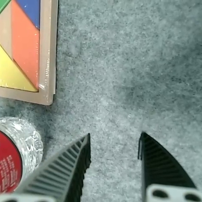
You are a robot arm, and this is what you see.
depth of the surface at column 45, row 16
=> The surface at column 45, row 16 is at a depth of 144 millimetres.
How far is the red-labelled bottle at pixel column 4, row 155 from me, looking through this camera?
=> The red-labelled bottle at pixel column 4, row 155 is at a depth of 134 millimetres.
Is the surface at column 160, row 19 set back farther from the camera than the surface at column 70, row 118? Answer yes or no.
=> No.
how far away is the surface at column 150, row 29 from the red-labelled bottle at pixel column 4, row 155
=> Measured in 3D, the distance from the red-labelled bottle at pixel column 4, row 155 to the surface at column 150, row 29 is 136 millimetres.
So how far is the surface at column 50, row 50 from the surface at column 33, row 53?
=> The segment joining the surface at column 50, row 50 and the surface at column 33, row 53 has a length of 15 millimetres.
Which is at less depth: the surface at column 150, row 29 or the surface at column 24, row 136?
=> Checking the surface at column 150, row 29 against the surface at column 24, row 136, the one with less depth is the surface at column 150, row 29.
